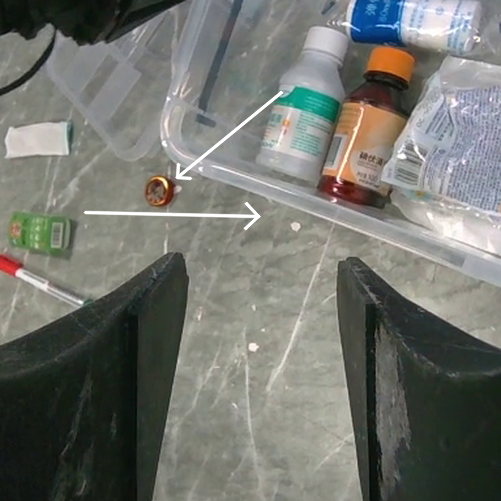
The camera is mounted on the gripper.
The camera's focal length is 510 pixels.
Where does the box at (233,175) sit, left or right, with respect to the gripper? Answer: My answer: left.
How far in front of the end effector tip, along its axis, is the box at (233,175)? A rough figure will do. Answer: Roughly 9 cm.
